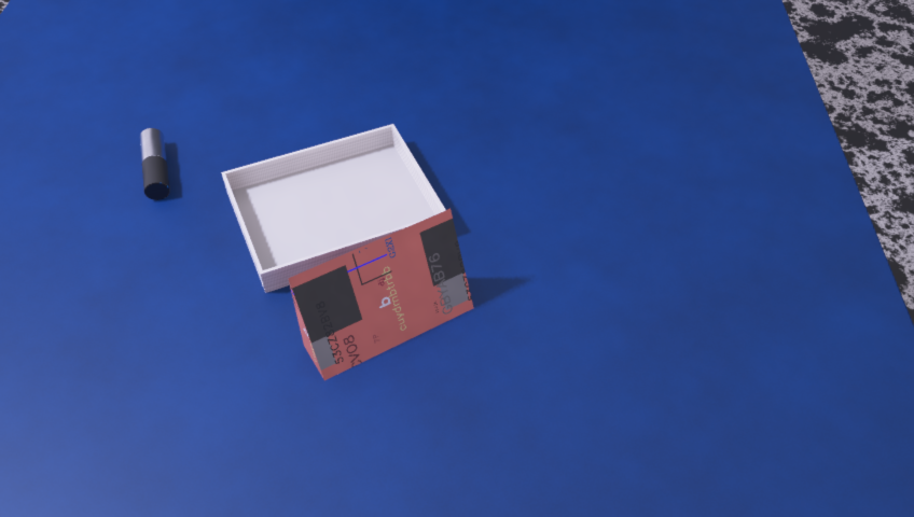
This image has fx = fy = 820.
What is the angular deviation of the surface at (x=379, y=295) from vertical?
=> 24°
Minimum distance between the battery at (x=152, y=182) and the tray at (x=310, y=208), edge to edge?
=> 3 cm
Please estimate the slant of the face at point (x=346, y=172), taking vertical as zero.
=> 90°
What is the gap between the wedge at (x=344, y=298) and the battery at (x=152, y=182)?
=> 14 cm
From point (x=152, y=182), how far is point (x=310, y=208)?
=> 9 cm
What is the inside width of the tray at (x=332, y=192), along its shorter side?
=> 8 cm
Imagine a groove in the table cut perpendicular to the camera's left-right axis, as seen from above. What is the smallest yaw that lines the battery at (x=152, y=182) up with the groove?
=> 17°
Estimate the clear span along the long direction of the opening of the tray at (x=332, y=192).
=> 10 cm
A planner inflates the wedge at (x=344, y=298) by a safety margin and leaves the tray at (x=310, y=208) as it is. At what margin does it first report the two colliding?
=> 3 cm
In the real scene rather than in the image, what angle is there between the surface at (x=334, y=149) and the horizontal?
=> 89°
